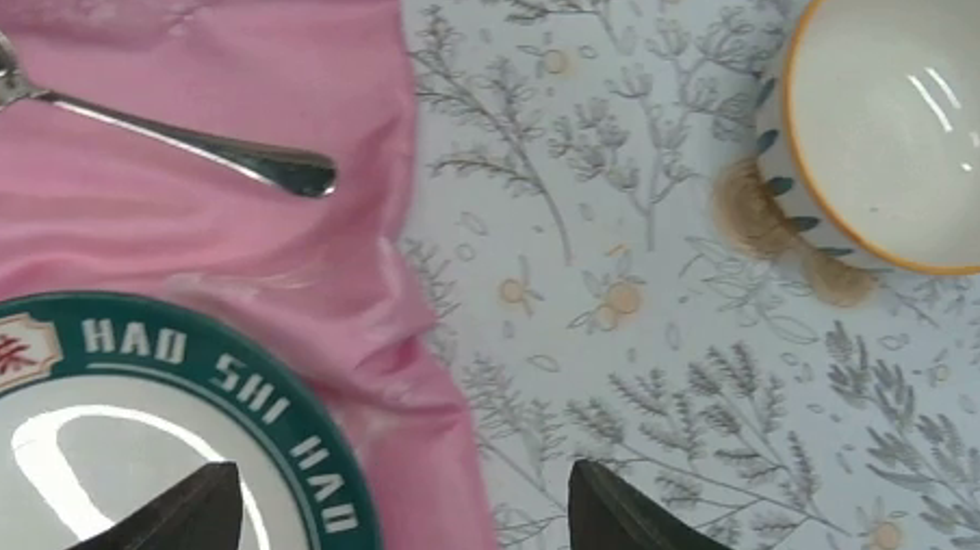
the small bowl at (935,102) axial distance ahead of gripper ... 194 millimeters
side shift to align with the small bowl at (935,102) ... 193 millimeters right
